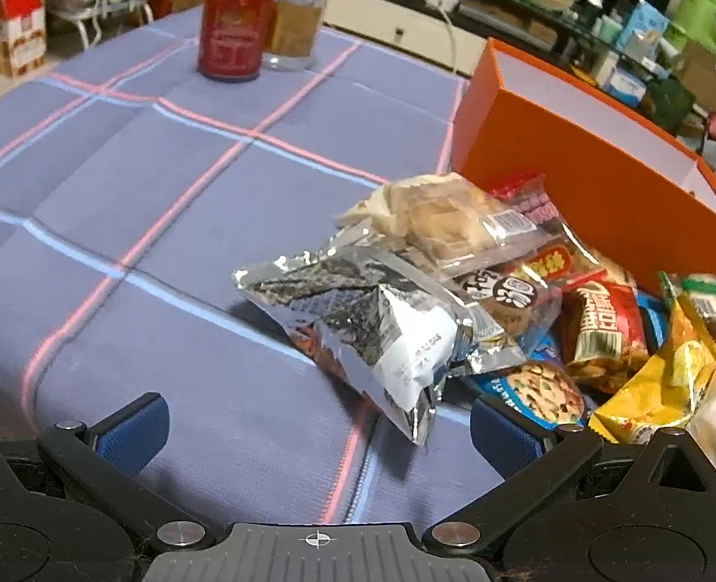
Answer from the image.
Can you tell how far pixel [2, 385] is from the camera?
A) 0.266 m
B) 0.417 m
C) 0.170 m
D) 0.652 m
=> C) 0.170 m
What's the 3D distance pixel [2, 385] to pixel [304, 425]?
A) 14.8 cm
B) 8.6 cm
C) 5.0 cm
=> A) 14.8 cm
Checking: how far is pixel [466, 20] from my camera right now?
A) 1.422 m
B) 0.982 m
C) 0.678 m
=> A) 1.422 m
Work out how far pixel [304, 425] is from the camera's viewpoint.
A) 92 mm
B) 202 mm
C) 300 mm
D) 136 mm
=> B) 202 mm
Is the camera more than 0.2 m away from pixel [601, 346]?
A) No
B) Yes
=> B) Yes
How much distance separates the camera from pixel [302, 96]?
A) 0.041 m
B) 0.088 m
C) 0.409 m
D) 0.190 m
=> C) 0.409 m
